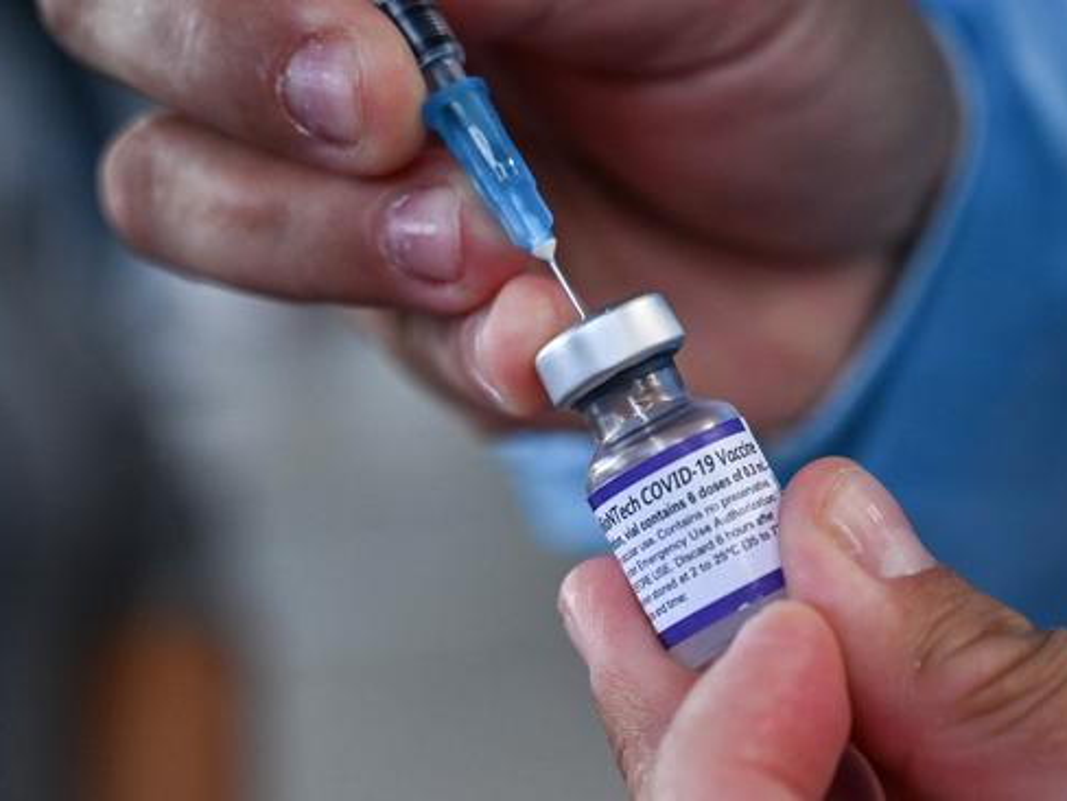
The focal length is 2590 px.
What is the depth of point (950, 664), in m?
0.22
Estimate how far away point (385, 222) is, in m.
0.27
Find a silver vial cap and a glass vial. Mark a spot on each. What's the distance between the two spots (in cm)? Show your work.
Silver vial cap: pixel (608, 346), depth ≈ 22.8 cm
Glass vial: pixel (670, 480), depth ≈ 22.2 cm
Gap in the image plane ≈ 1.3 cm
Depth gap = 22.8 - 22.2 = 0.6 cm
Straight-line distance = √(gap in the image plane² + depth gap²) = √(1.3² + 0.6²) = 1.4 cm
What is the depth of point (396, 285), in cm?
27.5
